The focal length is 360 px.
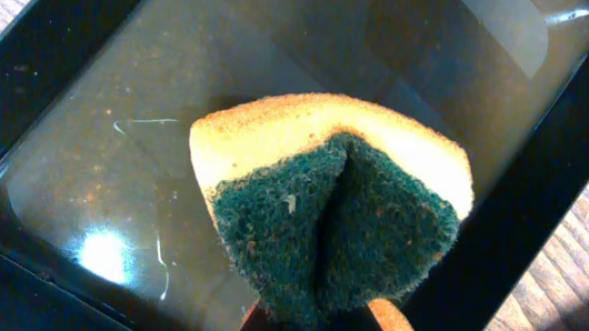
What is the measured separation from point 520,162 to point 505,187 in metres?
0.01

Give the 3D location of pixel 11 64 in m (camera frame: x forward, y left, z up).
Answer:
(0.106, 0.081, 0.029)

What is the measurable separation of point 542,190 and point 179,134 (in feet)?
0.52

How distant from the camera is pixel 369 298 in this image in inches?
2.63

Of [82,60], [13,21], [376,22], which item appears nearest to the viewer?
[13,21]

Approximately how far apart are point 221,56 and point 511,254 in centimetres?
14.5

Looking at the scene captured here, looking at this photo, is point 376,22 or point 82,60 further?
point 376,22

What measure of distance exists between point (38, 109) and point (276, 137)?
111 millimetres

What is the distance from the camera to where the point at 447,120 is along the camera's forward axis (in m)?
0.17

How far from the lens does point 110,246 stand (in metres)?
0.15

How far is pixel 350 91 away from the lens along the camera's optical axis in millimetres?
158

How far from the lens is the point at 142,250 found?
0.490 ft

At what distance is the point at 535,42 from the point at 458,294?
0.13 metres

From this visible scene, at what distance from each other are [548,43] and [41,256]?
245 mm

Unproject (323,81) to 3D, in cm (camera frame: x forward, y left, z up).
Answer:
(15.5, -1.3, 3.6)

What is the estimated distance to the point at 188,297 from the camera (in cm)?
15.5

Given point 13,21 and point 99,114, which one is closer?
point 13,21

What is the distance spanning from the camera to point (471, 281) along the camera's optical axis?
15.5 centimetres

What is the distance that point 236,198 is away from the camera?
0.06m

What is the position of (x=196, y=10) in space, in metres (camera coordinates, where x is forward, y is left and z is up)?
(0.142, 0.039, 0.061)

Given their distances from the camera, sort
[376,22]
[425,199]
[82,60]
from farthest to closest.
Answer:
[376,22] → [82,60] → [425,199]

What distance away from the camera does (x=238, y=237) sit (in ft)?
0.20
